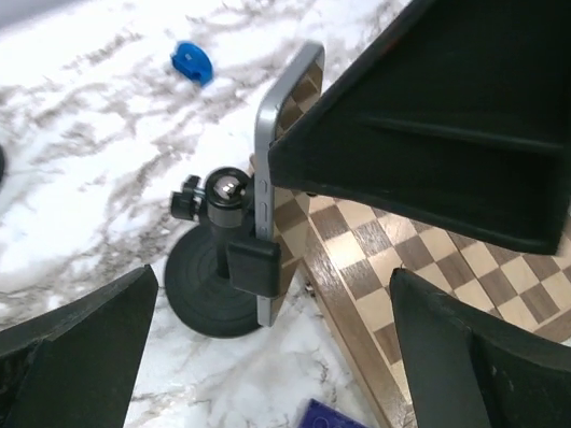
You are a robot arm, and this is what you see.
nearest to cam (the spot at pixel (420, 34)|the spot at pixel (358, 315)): The spot at pixel (420, 34).
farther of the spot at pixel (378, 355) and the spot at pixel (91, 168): The spot at pixel (91, 168).
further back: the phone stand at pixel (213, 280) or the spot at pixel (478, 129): The phone stand at pixel (213, 280).
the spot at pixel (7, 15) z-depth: 48.0 centimetres.
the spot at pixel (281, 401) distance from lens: 35.0 centimetres.
